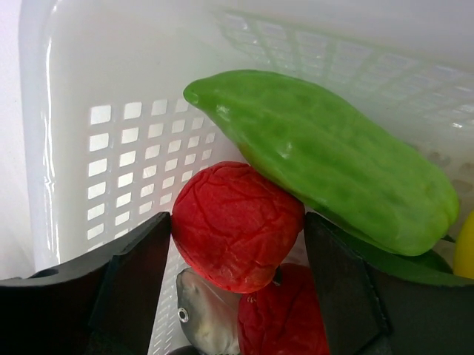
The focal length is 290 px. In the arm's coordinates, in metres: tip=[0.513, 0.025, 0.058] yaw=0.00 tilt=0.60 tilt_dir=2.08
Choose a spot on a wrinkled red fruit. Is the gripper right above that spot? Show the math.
Wrinkled red fruit: at (238, 225)
Where the gripper would land: (236, 218)
Error right in the picture ≈ 0.008 m
Error up in the picture ≈ 0.008 m, ignoring height (the point only appears below the landing spot because of the viewpoint)
Picture right, in the arm's axes = (cos(yaw), sin(yaw)) = (cos(0.00), sin(0.00)) = (1.000, 0.000)
Picture up, in the arm's axes = (-sin(yaw), cos(yaw)) = (0.000, 1.000)
Move = error right * picture right + error up * picture up = 0.008 * (1.000, 0.000) + 0.008 * (0.000, 1.000) = (0.008, 0.008) m
New position = tip + move = (0.513, 0.025) + (0.008, 0.008) = (0.521, 0.033) m
Length of the move = sqrt(0.008^2 + 0.008^2) = 0.011 m
Lined up (within 0.02 m)? 0.011 < 0.02, so yes
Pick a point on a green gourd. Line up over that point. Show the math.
Green gourd: at (301, 136)
Where the gripper would land: (236, 218)
Error right in the picture ≈ 0.031 m
Error up in the picture ≈ 0.046 m
Picture right, in the arm's axes = (cos(yaw), sin(yaw)) = (cos(0.00), sin(0.00)) = (1.000, 0.000)
Picture up, in the arm's axes = (-sin(yaw), cos(yaw)) = (0.000, 1.000)
Move = error right * picture right + error up * picture up = 0.031 * (1.000, 0.000) + 0.046 * (0.000, 1.000) = (0.031, 0.046) m
New position = tip + move = (0.513, 0.025) + (0.031, 0.046) = (0.544, 0.071) m
Length of the move = sqrt(0.031^2 + 0.046^2) = 0.055 m
Already lined up (within 0.02 m)? 0.055 >= 0.02, so no
